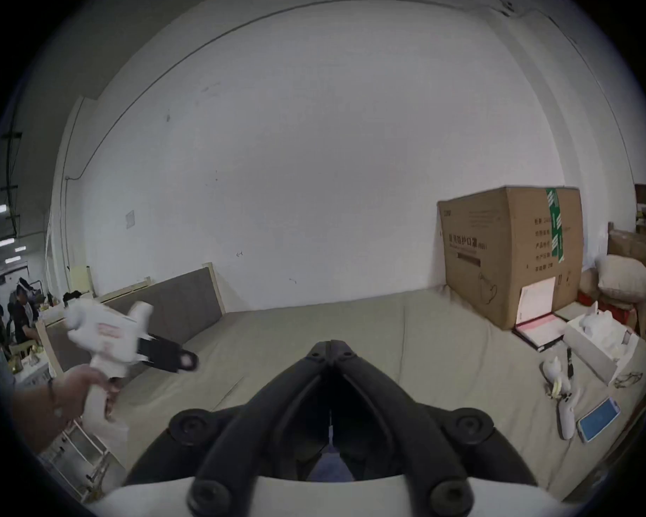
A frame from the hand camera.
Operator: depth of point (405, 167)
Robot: about 99.4 centimetres
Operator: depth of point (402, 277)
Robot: about 109.8 centimetres
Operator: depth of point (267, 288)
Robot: about 124.8 centimetres
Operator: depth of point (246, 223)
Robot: about 120.1 centimetres
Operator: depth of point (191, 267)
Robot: about 133.5 centimetres
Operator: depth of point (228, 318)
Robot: about 119.2 centimetres
